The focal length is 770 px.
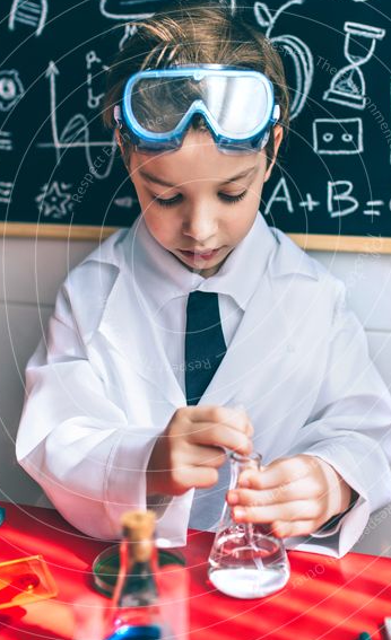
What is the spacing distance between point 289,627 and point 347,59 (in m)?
0.62

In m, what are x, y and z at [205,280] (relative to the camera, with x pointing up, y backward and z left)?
(0.05, -0.87, -0.01)

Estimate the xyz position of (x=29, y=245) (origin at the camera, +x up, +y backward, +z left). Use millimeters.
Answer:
(107, -1101, 237)

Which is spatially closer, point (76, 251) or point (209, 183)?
point (209, 183)

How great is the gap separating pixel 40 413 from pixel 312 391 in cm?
31

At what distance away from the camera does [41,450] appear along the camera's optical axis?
2.69 feet

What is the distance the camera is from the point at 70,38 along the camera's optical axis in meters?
1.00

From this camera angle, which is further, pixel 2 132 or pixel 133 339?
pixel 2 132

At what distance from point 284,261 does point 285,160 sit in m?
0.14

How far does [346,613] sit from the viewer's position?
1.98 ft

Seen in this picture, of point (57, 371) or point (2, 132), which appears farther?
point (2, 132)

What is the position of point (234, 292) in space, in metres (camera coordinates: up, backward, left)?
(0.03, -0.88, -0.04)

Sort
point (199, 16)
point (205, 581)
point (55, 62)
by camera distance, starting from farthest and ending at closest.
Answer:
point (55, 62) > point (199, 16) > point (205, 581)

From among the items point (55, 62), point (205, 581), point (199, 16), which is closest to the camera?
point (205, 581)

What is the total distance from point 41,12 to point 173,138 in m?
0.41

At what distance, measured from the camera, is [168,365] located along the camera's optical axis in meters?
0.88

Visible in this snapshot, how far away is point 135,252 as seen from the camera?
91 centimetres

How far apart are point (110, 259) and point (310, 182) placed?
0.26 meters

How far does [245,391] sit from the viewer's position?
0.89 m

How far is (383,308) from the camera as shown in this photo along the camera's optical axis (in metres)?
0.96

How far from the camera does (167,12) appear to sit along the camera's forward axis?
843 millimetres

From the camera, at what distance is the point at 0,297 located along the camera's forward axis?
1139 millimetres

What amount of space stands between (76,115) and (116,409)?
414 millimetres
